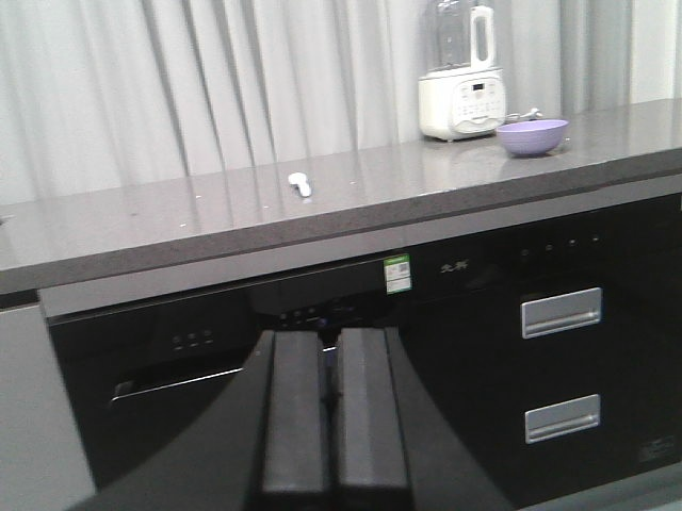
In camera coordinates, the point at [537, 434] has a depth of 108.4 cm.
The camera is separated from the point at [572, 429] by 109.9 cm.
The distance between the camera and the point at [338, 293] comes out to 91.4 cm.
The distance of the point at [42, 99] from the point at [537, 434] is about 142.2 cm.
As far as I can tell, the point at [299, 170] is 129.5 cm from the camera.
distance from the point at [454, 111] to the point at [338, 293] is roughly 66.1 cm
Looking at the point at [42, 99] and the point at [400, 437], the one further back is the point at [42, 99].
As far as I can tell, the point at [454, 111] is 133.4 cm from the camera.
